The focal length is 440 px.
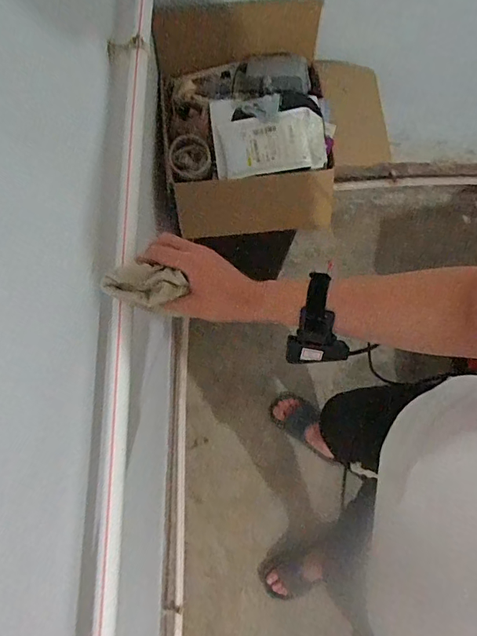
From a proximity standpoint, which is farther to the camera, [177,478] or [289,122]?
[177,478]

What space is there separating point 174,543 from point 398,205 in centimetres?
134.2

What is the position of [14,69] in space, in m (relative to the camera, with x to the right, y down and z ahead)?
(-0.297, -0.330, 0.588)

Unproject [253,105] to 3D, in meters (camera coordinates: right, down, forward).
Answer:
(0.032, -0.438, 0.914)

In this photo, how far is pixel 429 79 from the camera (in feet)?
3.77

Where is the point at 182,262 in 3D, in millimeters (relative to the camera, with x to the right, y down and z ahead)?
(-63, -62, 497)

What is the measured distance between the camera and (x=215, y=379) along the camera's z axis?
4.752ft

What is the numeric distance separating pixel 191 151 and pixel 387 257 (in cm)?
110.2

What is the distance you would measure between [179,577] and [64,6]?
1333mm

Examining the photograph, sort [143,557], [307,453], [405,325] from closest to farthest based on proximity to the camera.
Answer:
1. [405,325]
2. [143,557]
3. [307,453]

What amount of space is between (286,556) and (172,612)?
1.175 feet

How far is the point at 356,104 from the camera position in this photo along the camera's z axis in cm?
126.0

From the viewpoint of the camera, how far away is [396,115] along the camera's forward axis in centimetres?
128.7

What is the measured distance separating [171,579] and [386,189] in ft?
4.59

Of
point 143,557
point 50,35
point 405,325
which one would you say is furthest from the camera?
point 143,557

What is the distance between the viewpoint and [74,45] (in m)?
0.59

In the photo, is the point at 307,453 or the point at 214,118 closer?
the point at 214,118

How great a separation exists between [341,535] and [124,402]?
3.534 ft

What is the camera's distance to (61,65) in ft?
1.92

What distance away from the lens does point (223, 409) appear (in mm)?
1433

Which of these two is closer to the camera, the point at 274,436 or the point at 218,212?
the point at 218,212

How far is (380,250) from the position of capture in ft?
5.80

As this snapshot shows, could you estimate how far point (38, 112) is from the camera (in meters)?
0.59
